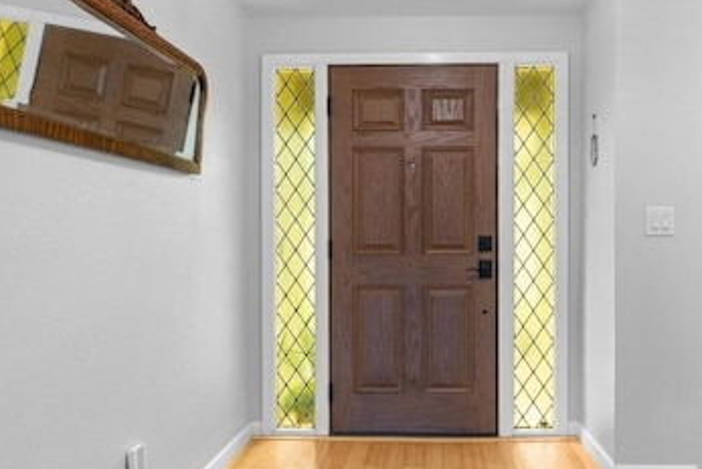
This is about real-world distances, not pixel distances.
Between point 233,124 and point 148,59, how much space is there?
109 cm

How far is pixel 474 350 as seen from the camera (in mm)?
3331

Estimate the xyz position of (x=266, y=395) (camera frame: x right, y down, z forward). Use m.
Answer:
(-0.44, 0.85, 3.46)

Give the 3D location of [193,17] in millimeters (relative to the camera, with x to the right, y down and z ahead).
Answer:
(-634, -890, 2737)

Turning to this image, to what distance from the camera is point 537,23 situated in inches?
130

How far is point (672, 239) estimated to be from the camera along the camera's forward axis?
264 cm

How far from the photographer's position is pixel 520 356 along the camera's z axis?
3334 millimetres

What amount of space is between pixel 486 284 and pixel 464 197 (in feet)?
1.54

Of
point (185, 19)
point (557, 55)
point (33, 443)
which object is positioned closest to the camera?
point (33, 443)

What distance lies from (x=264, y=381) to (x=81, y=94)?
6.68 feet

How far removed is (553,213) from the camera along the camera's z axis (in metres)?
3.28

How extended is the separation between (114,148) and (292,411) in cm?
196

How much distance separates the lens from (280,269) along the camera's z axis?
351cm

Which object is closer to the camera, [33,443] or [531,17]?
[33,443]

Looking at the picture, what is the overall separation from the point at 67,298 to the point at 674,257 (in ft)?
7.54

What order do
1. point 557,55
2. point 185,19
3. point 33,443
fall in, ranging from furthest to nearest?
point 557,55
point 185,19
point 33,443

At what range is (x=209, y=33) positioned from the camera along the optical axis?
2.92 metres

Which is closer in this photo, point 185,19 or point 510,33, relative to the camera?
point 185,19

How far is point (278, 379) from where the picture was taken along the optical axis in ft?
11.4

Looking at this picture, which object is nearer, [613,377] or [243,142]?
[613,377]

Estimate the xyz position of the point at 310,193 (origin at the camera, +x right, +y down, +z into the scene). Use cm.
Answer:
(-20, -22, 349)

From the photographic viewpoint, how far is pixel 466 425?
332 centimetres

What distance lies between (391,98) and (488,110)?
20.2 inches
